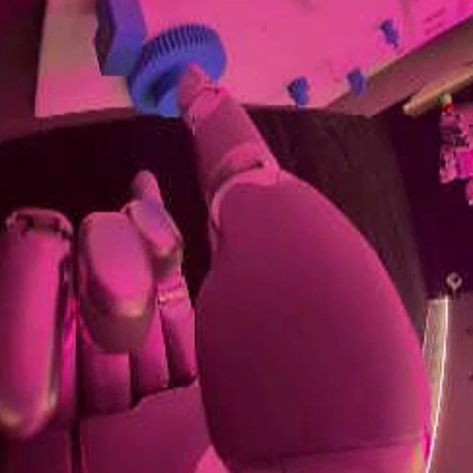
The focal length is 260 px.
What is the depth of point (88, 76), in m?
0.128
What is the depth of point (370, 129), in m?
1.735
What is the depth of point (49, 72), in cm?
10.9
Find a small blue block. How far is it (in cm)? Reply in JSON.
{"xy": [121, 36], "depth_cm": 8.0}
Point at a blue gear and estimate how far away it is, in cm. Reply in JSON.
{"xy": [162, 61], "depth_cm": 12.6}
